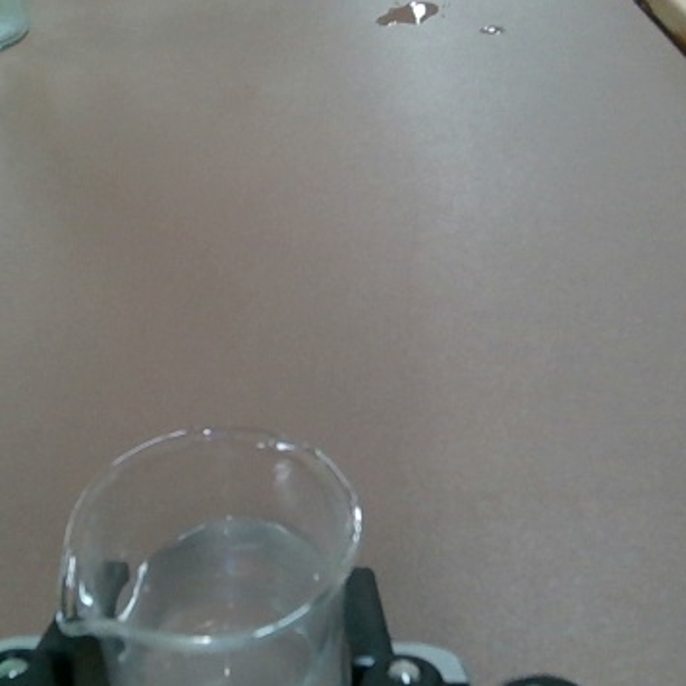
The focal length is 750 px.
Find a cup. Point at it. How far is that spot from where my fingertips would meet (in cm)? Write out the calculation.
Where the fingertips would meet: pixel (233, 607), depth ~ 16.4 cm
Cup: pixel (211, 545), depth ~ 18.7 cm
Forward = object depth - fingertip depth = 18.7 - 16.4 = 2.3 cm
Right of the fingertips ~ -0.7 cm
Down from the fingertips ~ -0.7 cm
Distance = sqrt(forward**2 + right**2 + down**2) = sqrt(2.3**2 + (-0.7)**2 + (-0.7)**2) = 2.5 cm
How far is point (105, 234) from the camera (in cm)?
33.1
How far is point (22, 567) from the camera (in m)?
0.21
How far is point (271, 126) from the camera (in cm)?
38.6
